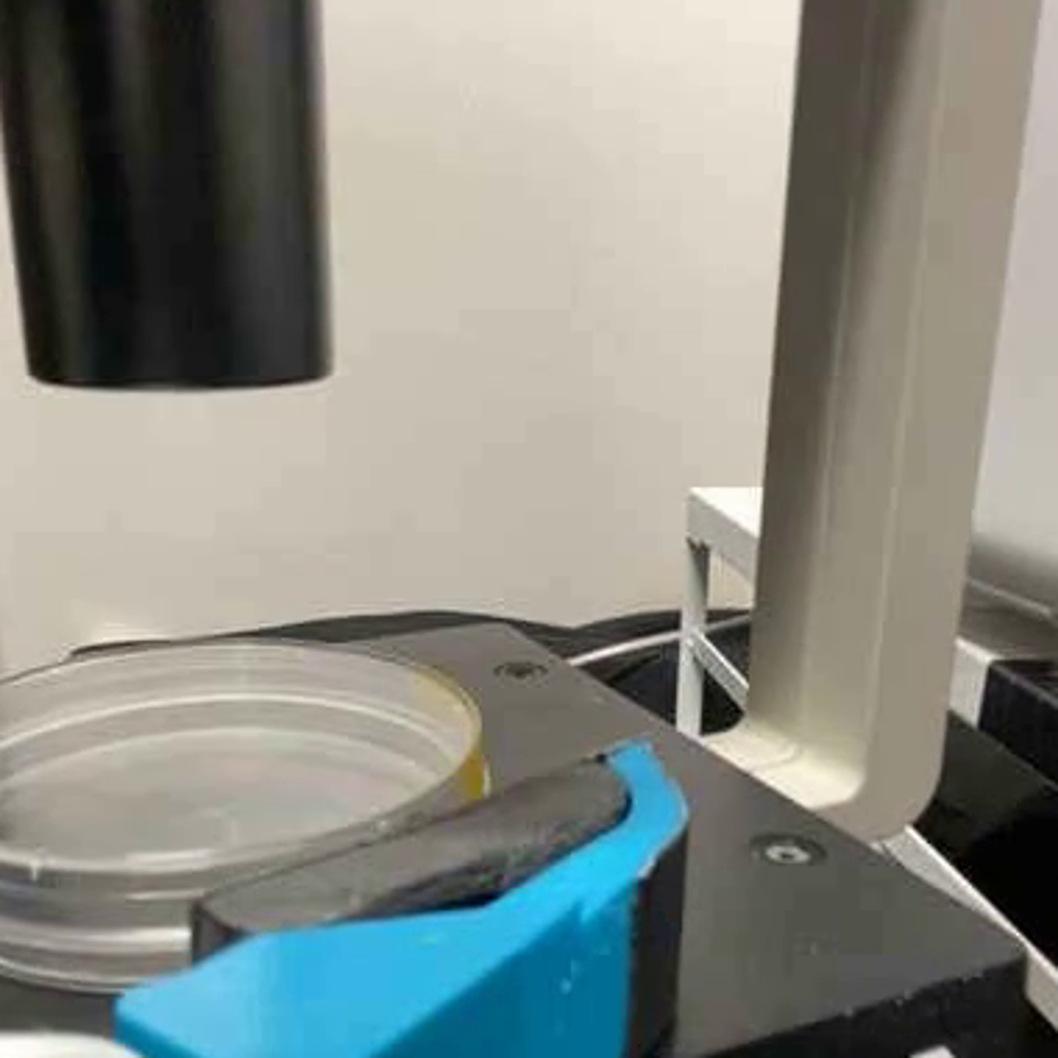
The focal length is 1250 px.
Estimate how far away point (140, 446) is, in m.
0.899
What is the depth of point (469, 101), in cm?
86.7
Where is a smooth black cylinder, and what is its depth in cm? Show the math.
Position in the image: (157, 93)
Endpoints: (10, 185), (319, 173)
Size in the image = sqrt((319 - 10)**2 + (185 - 173)**2) = 309 px
Actual size ~ 4.0 cm
Depth = focal length * actual size / size in the image = 1250 * 4.0 / 309 = 16.2 cm
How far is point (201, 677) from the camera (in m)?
0.209
